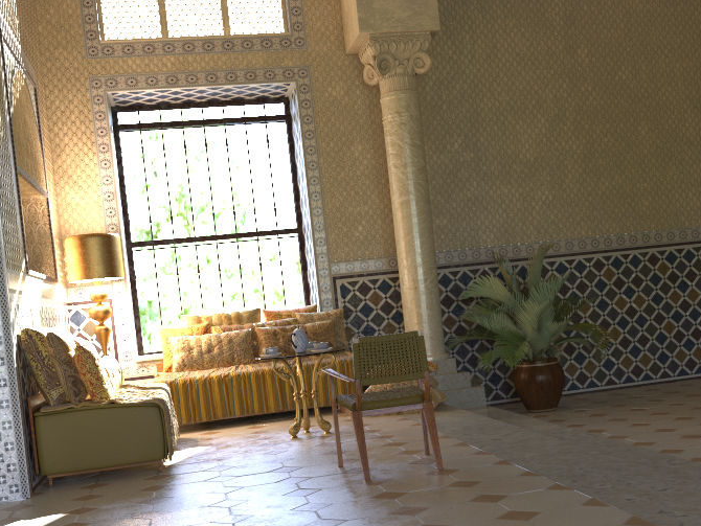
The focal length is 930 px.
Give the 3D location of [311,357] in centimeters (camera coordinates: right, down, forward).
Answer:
(-56, 136, 1336)

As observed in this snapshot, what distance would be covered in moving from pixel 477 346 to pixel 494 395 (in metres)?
0.84

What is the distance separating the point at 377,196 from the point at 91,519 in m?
8.20

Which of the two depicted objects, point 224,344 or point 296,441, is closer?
point 296,441

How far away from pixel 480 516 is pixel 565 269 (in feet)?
31.1

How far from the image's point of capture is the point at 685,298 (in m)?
15.4

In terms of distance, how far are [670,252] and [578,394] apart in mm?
2883

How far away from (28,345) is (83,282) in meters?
4.47

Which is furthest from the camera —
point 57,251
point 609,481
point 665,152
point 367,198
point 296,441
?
point 665,152

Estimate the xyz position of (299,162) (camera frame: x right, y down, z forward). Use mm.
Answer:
(-799, -1584, 14839)

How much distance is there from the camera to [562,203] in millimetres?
15086

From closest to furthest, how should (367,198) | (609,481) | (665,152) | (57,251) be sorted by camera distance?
1. (609,481)
2. (57,251)
3. (367,198)
4. (665,152)

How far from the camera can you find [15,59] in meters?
11.2

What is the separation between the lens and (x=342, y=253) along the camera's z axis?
14.4 meters

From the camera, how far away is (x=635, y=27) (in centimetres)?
1550

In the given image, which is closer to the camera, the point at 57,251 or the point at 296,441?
the point at 296,441

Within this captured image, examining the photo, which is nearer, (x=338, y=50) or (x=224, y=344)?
(x=224, y=344)

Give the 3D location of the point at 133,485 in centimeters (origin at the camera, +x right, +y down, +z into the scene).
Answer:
(-205, 210, 871)

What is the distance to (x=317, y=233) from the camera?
1434 cm

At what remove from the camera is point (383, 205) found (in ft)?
47.7

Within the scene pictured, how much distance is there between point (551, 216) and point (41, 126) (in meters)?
7.86

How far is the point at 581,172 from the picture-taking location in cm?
1518

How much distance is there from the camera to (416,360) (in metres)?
7.90
